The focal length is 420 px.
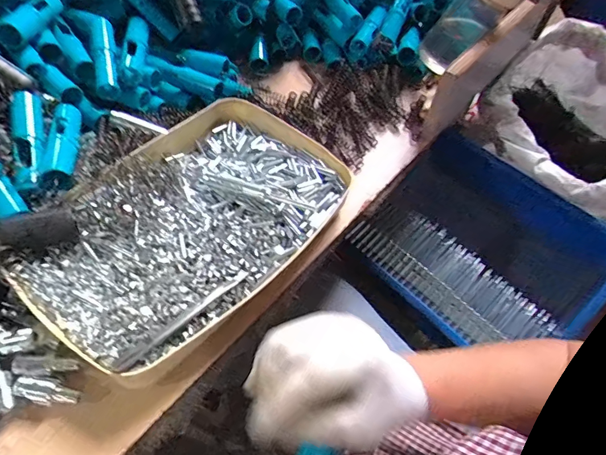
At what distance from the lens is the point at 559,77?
97.1 centimetres

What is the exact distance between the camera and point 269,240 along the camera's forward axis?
438mm

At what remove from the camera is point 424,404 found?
295mm

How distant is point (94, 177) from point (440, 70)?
54.8 centimetres

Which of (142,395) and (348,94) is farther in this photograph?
(348,94)

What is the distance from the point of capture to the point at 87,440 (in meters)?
0.348

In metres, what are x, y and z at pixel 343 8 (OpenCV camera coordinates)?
(0.066, -0.355, 0.681)

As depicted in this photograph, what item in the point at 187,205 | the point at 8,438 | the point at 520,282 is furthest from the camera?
the point at 520,282

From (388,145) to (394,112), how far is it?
64 millimetres

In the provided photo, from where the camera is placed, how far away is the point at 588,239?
67.6 cm

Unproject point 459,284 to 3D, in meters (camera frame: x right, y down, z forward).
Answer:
(0.273, 0.100, 0.735)

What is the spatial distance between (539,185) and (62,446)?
742mm

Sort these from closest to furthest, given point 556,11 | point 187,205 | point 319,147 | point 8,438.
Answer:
point 8,438
point 187,205
point 319,147
point 556,11

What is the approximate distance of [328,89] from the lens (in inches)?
25.29

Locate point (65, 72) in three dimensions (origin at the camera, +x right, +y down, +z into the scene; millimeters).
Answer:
(-298, -194, 520)

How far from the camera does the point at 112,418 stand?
0.359m

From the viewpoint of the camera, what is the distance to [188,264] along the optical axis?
1.346ft

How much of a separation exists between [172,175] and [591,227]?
64.4cm

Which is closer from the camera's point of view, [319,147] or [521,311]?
[319,147]

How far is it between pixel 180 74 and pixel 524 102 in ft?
2.742

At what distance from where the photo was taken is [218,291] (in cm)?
39.4

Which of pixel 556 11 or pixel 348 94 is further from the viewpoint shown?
pixel 556 11

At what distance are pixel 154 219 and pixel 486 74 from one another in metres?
0.859
